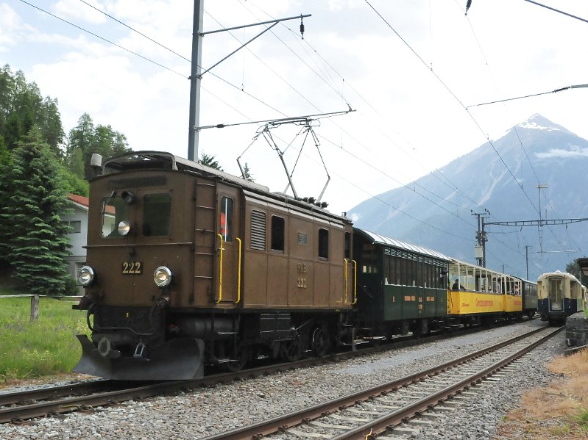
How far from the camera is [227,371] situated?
1120 centimetres

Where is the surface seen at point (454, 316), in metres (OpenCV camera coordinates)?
(6.59, 3.96, 24.53)

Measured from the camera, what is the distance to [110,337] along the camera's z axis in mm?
9522

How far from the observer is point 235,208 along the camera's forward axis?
10.5 meters

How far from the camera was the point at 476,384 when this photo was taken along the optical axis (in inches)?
423

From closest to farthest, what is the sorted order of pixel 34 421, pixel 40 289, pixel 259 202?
pixel 34 421 < pixel 259 202 < pixel 40 289

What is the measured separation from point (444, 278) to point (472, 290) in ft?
14.7

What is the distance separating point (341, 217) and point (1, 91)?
251 feet

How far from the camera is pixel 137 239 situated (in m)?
10.0

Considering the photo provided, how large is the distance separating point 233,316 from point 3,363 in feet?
13.2

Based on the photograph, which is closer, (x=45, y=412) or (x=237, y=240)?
(x=45, y=412)

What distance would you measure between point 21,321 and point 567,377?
12.6 meters

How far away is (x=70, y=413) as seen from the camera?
24.6ft

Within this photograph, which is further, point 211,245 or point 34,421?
point 211,245

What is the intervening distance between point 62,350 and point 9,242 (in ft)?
104

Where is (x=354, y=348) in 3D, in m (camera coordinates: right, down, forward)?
(1.58, 3.36, 15.64)

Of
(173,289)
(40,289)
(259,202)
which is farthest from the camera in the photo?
(40,289)

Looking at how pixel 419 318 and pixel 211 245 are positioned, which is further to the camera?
pixel 419 318

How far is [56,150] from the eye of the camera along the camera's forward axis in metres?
78.9

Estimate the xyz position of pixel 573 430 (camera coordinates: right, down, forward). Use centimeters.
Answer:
(327, 246, 696)

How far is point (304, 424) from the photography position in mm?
7327

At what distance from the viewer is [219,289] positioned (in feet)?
31.8

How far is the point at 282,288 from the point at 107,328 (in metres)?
3.52
